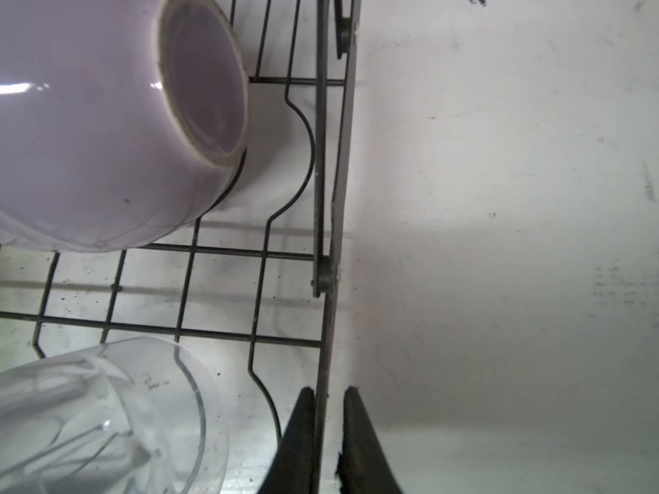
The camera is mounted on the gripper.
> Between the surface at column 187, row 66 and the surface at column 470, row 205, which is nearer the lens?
The surface at column 187, row 66.
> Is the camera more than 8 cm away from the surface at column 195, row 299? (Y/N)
Y.
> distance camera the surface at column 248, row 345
14.5 cm.
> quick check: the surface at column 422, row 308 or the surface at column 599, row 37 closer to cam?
The surface at column 422, row 308.
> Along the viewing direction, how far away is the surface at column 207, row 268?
15.3 cm.
